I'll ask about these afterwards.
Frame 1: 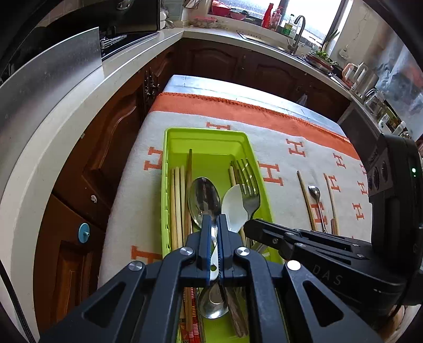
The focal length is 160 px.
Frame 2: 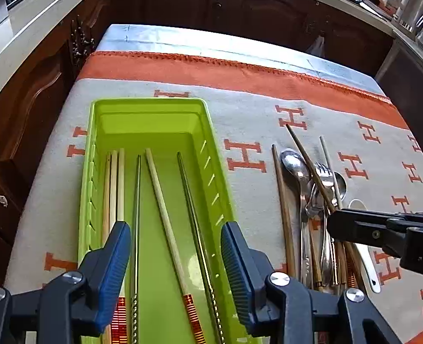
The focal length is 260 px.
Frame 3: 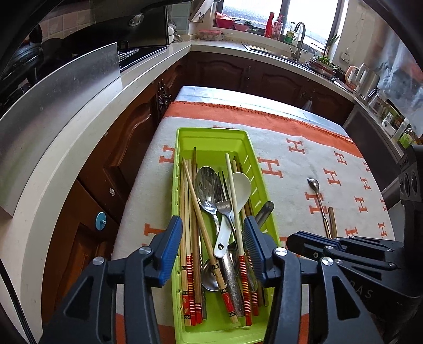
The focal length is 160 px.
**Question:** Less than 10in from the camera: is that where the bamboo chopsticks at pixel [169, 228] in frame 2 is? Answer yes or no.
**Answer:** yes

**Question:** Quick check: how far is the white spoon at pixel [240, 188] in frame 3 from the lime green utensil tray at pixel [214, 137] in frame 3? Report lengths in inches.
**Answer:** 3.9

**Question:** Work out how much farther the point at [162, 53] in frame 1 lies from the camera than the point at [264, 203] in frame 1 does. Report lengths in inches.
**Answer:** 9.3

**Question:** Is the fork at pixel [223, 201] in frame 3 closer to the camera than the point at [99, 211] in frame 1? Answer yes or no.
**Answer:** yes

